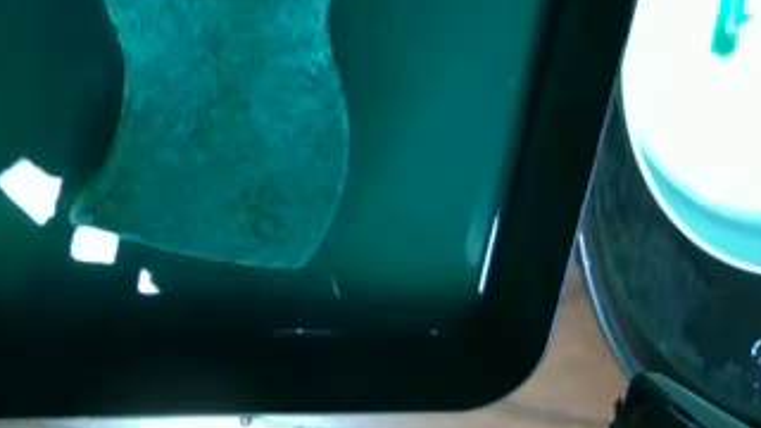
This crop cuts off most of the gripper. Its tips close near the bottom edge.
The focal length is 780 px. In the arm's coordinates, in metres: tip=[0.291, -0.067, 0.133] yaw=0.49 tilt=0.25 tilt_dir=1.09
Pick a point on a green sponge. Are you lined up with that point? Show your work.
Green sponge: at (224, 55)
Spot straight below the gripper: (205, 137)
Gap right in the image ≈ 0.005 m
Gap up in the image ≈ 0.021 m
Image right, in the arm's axes = (cos(yaw), sin(yaw)) = (cos(0.49), sin(0.49)) = (0.882, 0.471)
Image up, in the arm's axes = (-sin(yaw), cos(yaw)) = (-0.471, 0.882)
Move = gap right × image right + gap up × image up = 0.005 × (0.882, 0.471) + 0.021 × (-0.471, 0.882) = (-0.005, 0.021) m
Target = tip + move = (0.291, -0.067) + (-0.005, 0.021) = (0.286, -0.046) m
Distance to move = √((-0.005)² + 0.021²) = 0.022 m
Lined up (within 0.02 m)? 0.022 ≥ 0.02, so no
